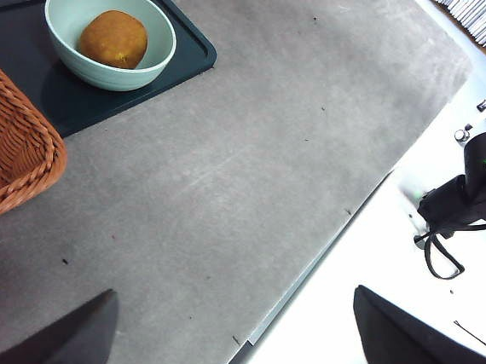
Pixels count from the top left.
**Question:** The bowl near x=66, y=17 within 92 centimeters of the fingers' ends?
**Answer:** yes

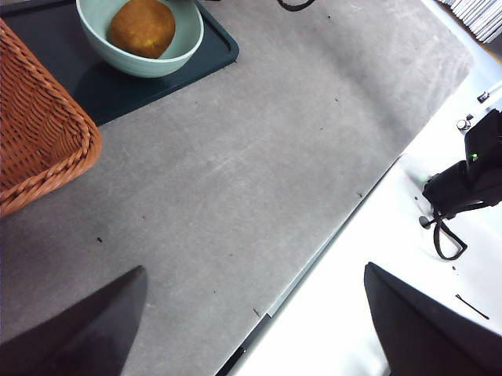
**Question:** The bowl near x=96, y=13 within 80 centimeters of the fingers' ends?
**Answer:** yes

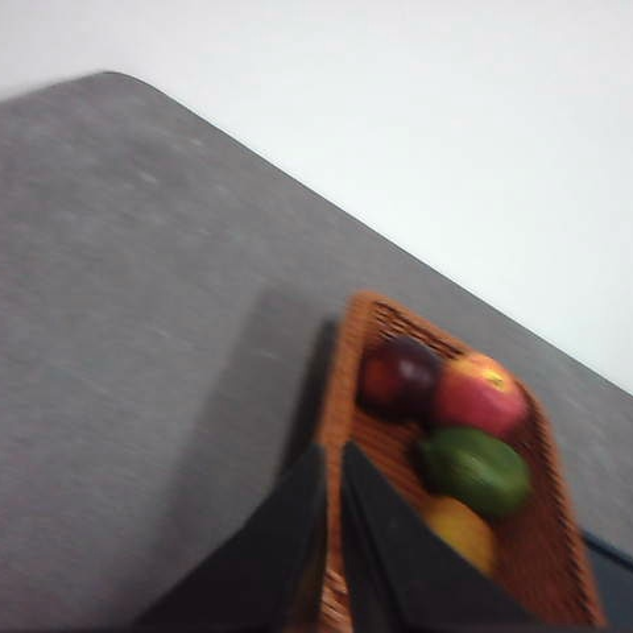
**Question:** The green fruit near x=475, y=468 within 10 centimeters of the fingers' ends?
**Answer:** no

